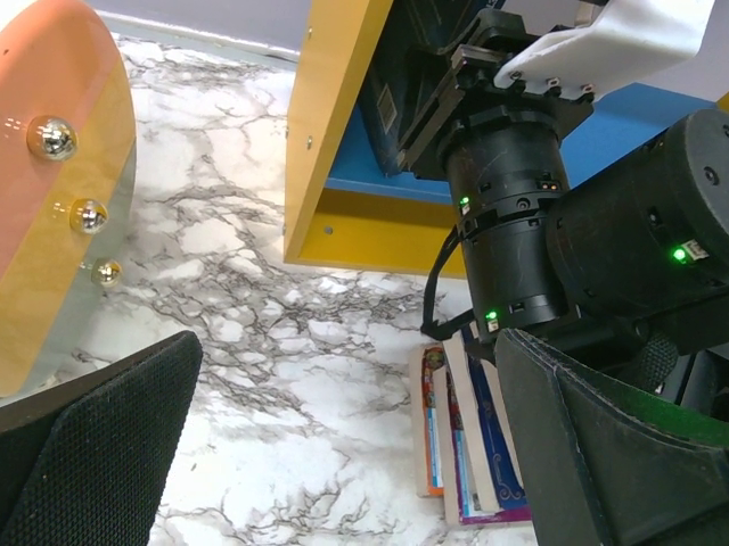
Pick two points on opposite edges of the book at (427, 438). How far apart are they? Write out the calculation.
Real span ≈ 12.8 cm
Opposite edges: (427, 347), (427, 495)
Span in pixels = 495 - 347 = 148 px
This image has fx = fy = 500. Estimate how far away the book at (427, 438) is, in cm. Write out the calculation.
Depth = focal length × real span / span in pixels = 500 × 12.8 / 148 = 43.2 cm
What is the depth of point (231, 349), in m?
0.439
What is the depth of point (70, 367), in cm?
39.3
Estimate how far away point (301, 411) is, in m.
0.434
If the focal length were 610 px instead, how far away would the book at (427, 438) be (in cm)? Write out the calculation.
Depth = focal length × real span / span in pixels = 610 × 12.8 / 148 = 52.8 cm
